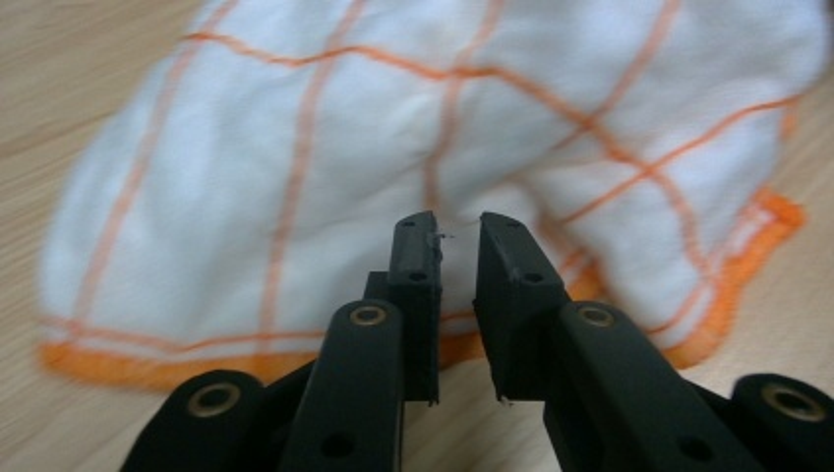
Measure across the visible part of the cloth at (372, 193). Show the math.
True size ≈ 22.0 cm
Opposite edges: (65, 193), (774, 193)
Size in the image = 774 - 65 = 709 px
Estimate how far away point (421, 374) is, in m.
0.076
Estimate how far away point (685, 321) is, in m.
0.115
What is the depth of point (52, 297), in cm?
11.7
